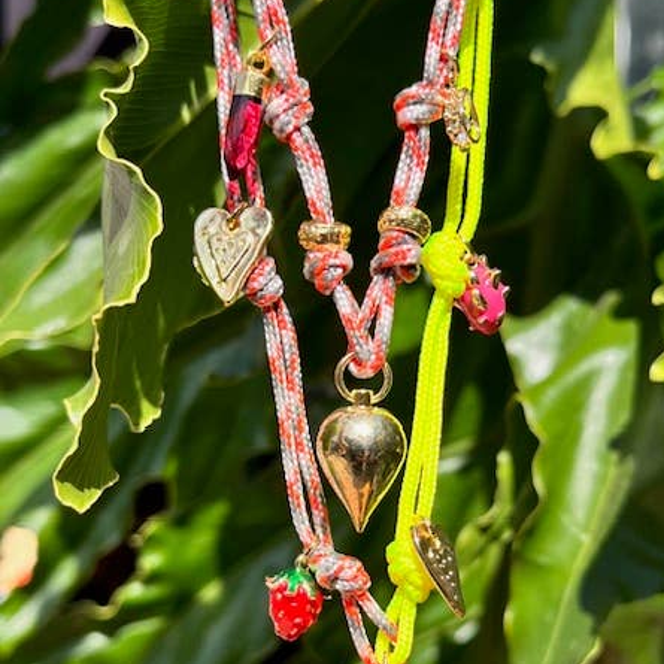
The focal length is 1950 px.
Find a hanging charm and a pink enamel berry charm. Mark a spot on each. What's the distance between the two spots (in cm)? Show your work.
Hanging charm: pixel (361, 448), depth: about 26.2 cm
Pink enamel berry charm: pixel (484, 297), depth: about 26.8 cm
Gap across the image: about 2.7 cm
Depth gap = 26.8 - 26.2 = 0.6 cm
Distance = sqrt(gap across the image^2 + depth gap^2) = sqrt(2.7^2 + 0.6^2) = 2.8 cm
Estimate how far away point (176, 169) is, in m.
0.287
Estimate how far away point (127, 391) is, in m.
0.281
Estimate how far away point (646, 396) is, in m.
0.314
